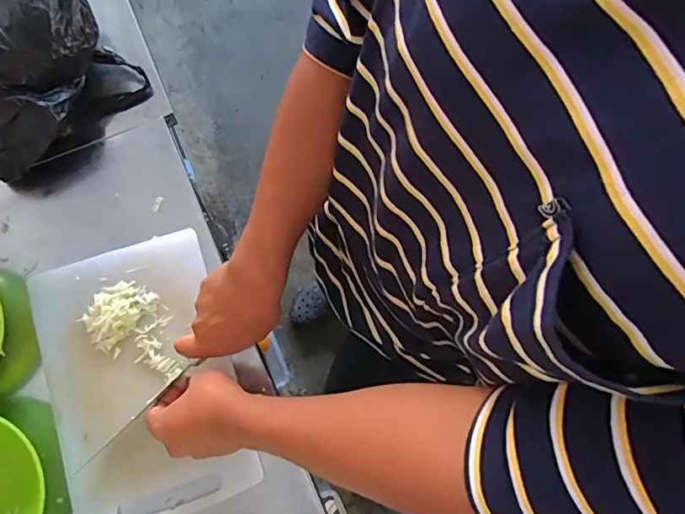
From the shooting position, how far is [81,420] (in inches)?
20.54

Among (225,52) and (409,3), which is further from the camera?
(225,52)

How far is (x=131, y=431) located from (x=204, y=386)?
12.4cm

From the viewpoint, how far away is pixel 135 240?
568 mm

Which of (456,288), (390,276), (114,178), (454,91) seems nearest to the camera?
(454,91)

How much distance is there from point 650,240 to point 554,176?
0.045 meters

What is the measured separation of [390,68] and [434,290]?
0.147 metres

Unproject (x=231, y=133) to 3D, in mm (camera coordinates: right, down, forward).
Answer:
(-336, -369, 1404)

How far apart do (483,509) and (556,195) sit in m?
0.177

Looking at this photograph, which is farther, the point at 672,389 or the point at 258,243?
the point at 258,243

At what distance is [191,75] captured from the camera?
1.400m

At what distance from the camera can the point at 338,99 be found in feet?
1.298

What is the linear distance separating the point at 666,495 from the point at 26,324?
0.631 metres

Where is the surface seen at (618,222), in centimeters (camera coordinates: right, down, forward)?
(10.2, -1.4, 19.9)

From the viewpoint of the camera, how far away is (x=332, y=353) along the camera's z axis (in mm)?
1352

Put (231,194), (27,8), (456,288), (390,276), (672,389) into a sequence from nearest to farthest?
(672,389)
(456,288)
(390,276)
(27,8)
(231,194)

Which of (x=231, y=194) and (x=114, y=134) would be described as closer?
(x=114, y=134)

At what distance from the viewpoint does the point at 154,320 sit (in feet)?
1.808

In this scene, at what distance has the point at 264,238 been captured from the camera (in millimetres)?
432

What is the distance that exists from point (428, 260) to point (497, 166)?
0.330ft

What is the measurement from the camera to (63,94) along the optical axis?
1.709 ft

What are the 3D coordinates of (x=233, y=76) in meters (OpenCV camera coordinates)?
(-0.337, -0.549, 1.424)

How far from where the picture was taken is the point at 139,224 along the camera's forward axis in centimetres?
57.3
